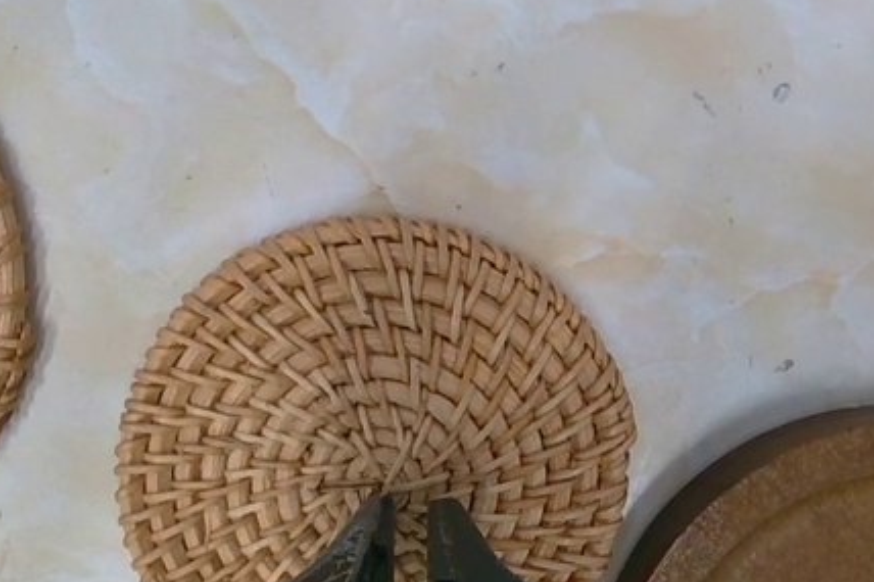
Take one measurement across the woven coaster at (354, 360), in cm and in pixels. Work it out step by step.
Physical size ≈ 9.5 cm
Edge pixels: (142, 371), (612, 538)
Size in the image = sqrt((612 - 142)^2 + (538 - 371)^2) = 499 px
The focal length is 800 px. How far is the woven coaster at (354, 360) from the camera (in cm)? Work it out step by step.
Depth = focal length * physical size / size in the image = 800 * 9.5 / 499 = 15.2 cm
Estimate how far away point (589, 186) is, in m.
0.147
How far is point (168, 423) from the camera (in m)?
0.150
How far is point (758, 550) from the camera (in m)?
0.150
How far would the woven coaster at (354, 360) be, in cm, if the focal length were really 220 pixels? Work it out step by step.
Depth = focal length * physical size / size in the image = 220 * 9.5 / 499 = 4.2 cm
